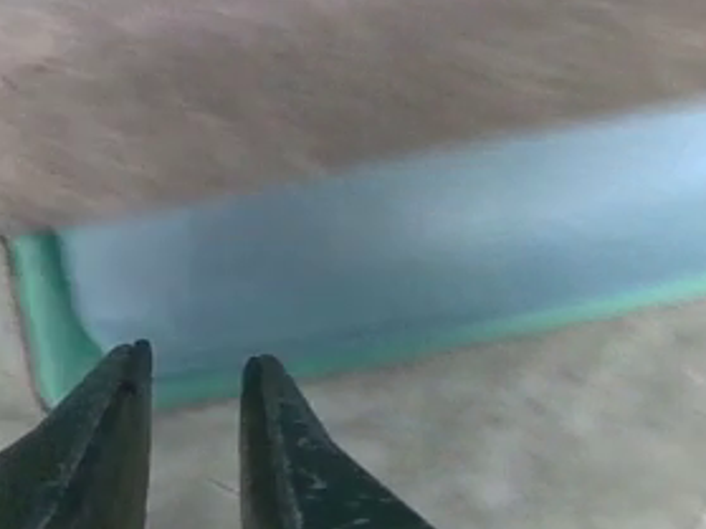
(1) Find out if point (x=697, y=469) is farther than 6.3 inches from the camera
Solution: Yes.
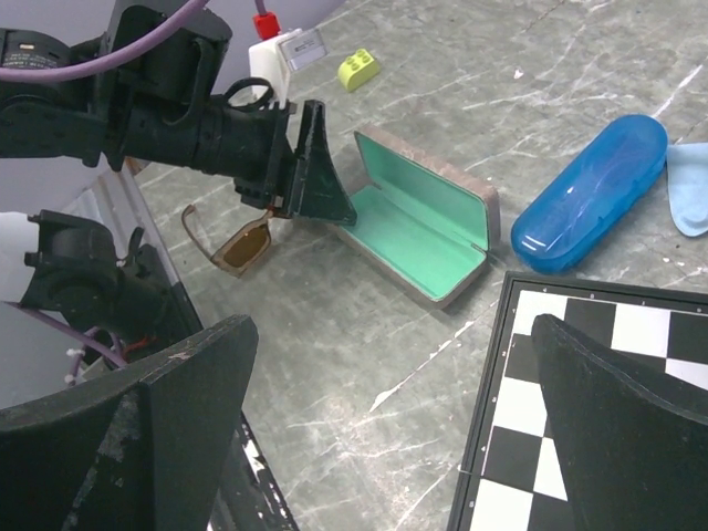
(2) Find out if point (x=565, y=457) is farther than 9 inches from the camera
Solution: No.
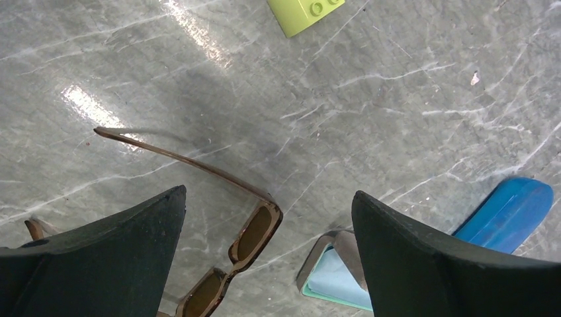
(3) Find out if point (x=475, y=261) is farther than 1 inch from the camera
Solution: Yes.
